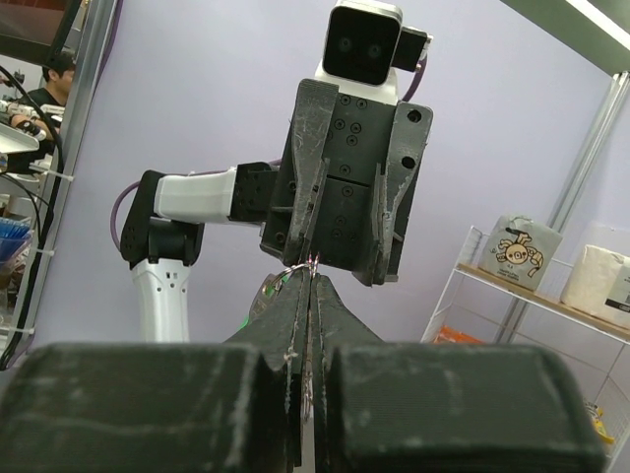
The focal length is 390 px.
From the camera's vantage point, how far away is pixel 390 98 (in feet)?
0.833

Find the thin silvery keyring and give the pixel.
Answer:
[292, 267]

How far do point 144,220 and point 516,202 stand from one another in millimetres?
786

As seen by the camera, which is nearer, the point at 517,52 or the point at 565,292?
the point at 565,292

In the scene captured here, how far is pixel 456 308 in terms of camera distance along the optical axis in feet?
2.935

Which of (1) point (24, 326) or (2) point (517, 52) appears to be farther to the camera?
(2) point (517, 52)

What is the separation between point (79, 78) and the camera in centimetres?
62.5

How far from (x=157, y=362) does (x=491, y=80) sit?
920 mm

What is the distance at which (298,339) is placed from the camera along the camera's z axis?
0.084 meters

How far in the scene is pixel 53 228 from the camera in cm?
64.7

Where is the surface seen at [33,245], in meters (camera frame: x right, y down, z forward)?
(-0.472, 0.016, 0.637)

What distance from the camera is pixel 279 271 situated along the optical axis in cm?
76.7

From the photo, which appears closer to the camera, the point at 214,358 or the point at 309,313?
the point at 214,358

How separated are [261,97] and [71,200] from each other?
0.377 m

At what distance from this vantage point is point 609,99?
0.864m

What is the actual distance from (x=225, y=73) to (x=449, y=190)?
51.0 centimetres

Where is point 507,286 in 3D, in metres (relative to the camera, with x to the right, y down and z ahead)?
(0.311, 0.082, 0.623)

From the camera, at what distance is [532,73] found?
82.0cm
